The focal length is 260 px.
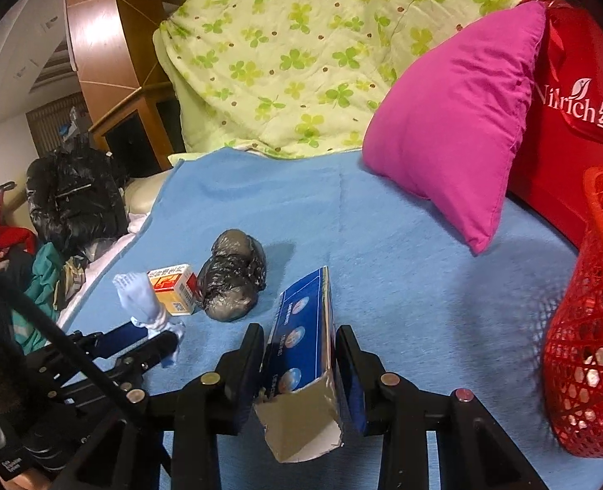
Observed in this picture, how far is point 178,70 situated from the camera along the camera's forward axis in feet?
2.522

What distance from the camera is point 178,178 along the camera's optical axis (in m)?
0.659

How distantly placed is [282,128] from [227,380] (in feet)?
2.718

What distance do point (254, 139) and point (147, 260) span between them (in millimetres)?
578

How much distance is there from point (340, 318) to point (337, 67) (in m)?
0.894

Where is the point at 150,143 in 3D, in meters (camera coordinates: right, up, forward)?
(-0.629, 0.439, 0.877)

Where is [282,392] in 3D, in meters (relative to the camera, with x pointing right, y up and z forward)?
(-0.007, -0.054, 0.083)

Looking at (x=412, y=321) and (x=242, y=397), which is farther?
(x=412, y=321)

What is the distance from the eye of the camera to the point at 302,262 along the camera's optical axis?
30.2cm

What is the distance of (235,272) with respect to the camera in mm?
265

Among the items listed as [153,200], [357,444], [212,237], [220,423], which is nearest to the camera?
[220,423]

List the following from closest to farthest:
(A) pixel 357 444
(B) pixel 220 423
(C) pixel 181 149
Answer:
1. (B) pixel 220 423
2. (A) pixel 357 444
3. (C) pixel 181 149

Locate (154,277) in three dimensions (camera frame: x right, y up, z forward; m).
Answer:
(-0.193, -0.040, 0.294)

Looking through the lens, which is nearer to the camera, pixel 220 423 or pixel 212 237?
pixel 220 423

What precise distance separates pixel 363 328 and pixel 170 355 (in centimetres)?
16.1

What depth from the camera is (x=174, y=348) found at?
0.545 feet

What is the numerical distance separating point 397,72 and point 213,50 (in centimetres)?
70.7

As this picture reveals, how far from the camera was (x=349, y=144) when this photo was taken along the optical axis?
0.750m

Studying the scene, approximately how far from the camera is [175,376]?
21.1cm

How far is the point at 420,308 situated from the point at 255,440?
18.0 centimetres

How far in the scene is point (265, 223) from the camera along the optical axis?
41.2 cm

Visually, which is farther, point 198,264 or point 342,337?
point 198,264

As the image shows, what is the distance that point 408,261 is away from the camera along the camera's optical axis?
0.259 metres
